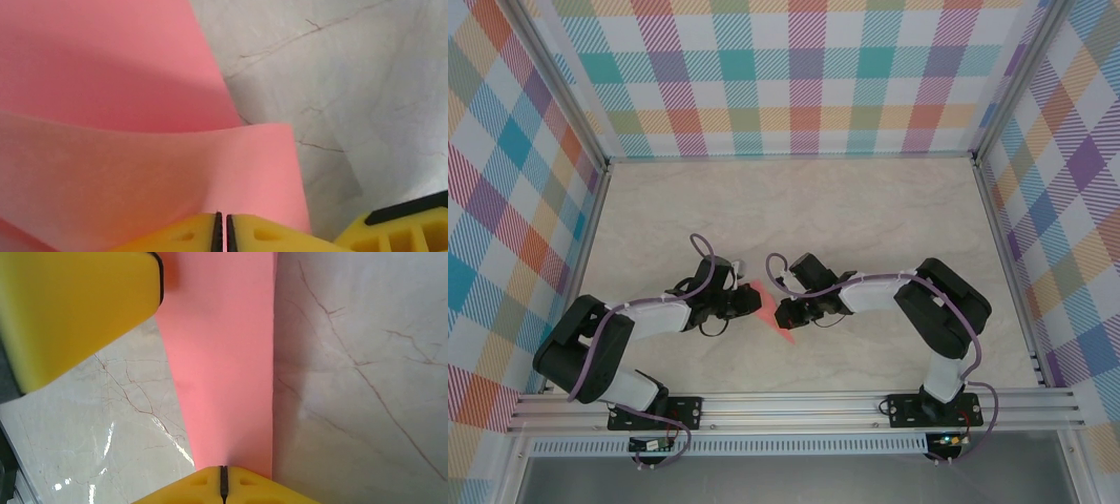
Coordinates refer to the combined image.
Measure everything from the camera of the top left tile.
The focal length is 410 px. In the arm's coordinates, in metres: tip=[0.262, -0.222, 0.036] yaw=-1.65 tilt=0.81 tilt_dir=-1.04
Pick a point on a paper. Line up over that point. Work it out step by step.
Paper: pixel (103, 111)
Where the gripper would land: (175, 212)
Offset right in the picture ≈ -0.022 m
Offset up in the picture ≈ 0.028 m
Picture right, in the arm's axes = (cos(yaw), sin(yaw)) = (cos(-1.65), sin(-1.65)) = (-0.079, -0.997)
Picture up, in the arm's axes = (-sin(yaw), cos(yaw)) = (0.997, -0.079)
Move = offset right × picture right + offset up × picture up = -0.022 × (-0.079, -0.997) + 0.028 × (0.997, -0.079) = (0.030, 0.020) m
Goal = tip + move = (0.262, -0.222) + (0.030, 0.020) = (0.292, -0.202) m
Length of the move = √(0.030² + 0.020²) = 0.036 m
Lined up already (within 0.02 m)? 0.036 ≥ 0.02, so no
